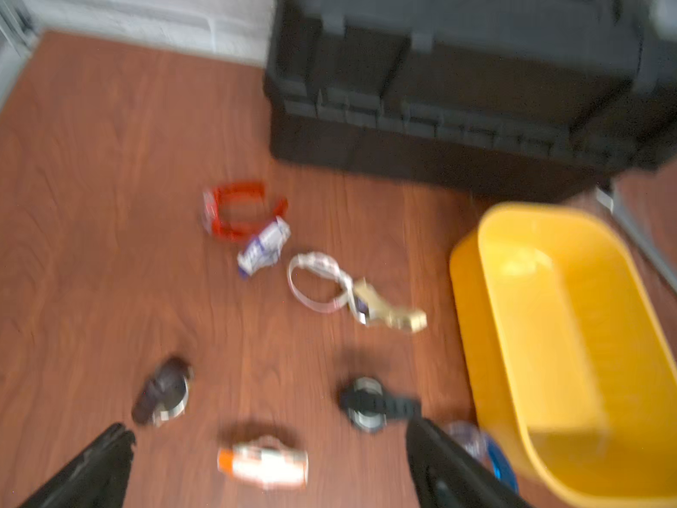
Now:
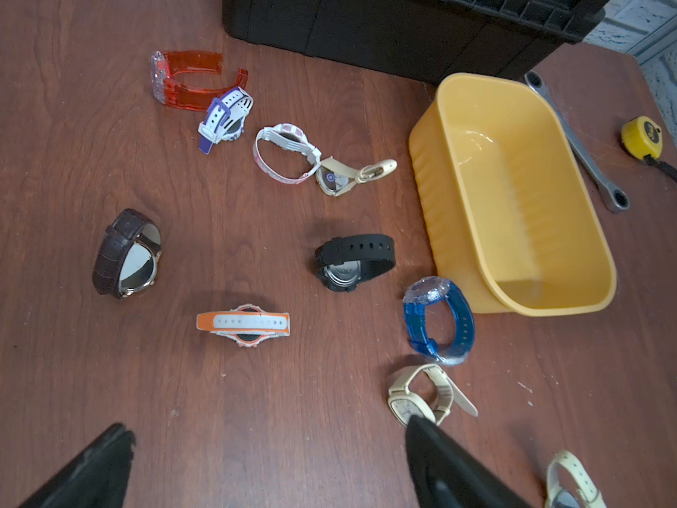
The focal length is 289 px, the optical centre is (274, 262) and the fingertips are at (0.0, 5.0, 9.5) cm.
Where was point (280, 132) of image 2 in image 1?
[314, 261]
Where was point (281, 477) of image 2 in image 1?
out of view
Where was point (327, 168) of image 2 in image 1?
[359, 295]
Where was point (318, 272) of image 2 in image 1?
[342, 409]
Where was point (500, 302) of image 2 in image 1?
[545, 477]
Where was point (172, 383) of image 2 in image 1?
out of view
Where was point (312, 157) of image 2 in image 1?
[344, 284]
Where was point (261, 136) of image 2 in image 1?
[295, 264]
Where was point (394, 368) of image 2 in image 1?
out of view
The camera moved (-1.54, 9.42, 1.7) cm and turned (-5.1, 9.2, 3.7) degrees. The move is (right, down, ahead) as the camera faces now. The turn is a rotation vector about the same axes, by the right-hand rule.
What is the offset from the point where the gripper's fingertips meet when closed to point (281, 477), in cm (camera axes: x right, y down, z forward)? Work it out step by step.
Same point in image 1: out of view, so can't triangulate
Estimated depth ≈ 23.3 cm
Right of the camera ≈ 0.6 cm
Down from the camera ≈ 16.2 cm
From the fingertips = (right, down, depth) - fingertips = (0.6, 16.2, 23.3) - (0.0, 5.0, 9.5) = (0.6, 11.2, 13.8) cm
Between the fingers? no
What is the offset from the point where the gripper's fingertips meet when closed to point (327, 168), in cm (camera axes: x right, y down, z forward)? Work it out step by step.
Same point in image 1: (359, 295)
Lens distortion: small, but non-square pixels can throw off triangulation
Estimated depth ≈ 30.5 cm
Right of the camera ≈ 5.6 cm
Down from the camera ≈ -9.3 cm
From the fingertips = (right, down, depth) - fingertips = (5.6, -9.3, 30.5) - (0.0, 5.0, 9.5) = (5.6, -14.3, 21.0) cm
Between the fingers? no
